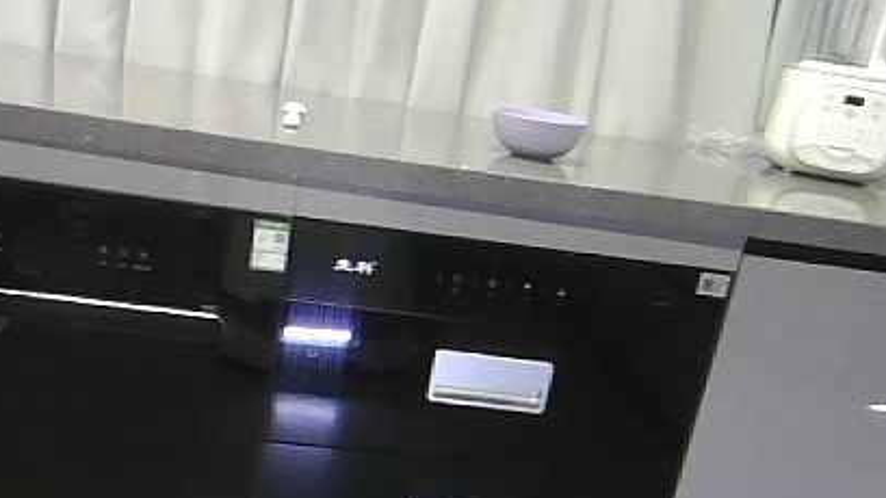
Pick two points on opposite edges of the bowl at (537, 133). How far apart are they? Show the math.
Real span ≈ 10.9 cm
Edges: (495, 127), (576, 140)
Apparent span = √((576 - 495)² + (140 - 127)²) = 82 px
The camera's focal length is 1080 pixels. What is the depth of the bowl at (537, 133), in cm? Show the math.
Distance = focal length · real span / apparent span = 1080 · 10.9 / 82 = 143.6 cm
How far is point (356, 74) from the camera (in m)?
1.895
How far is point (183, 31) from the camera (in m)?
1.860
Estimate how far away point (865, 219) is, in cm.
141.9
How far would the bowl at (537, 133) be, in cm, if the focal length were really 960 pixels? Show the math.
Distance = focal length · real span / apparent span = 960 · 10.9 / 82 = 127.6 cm
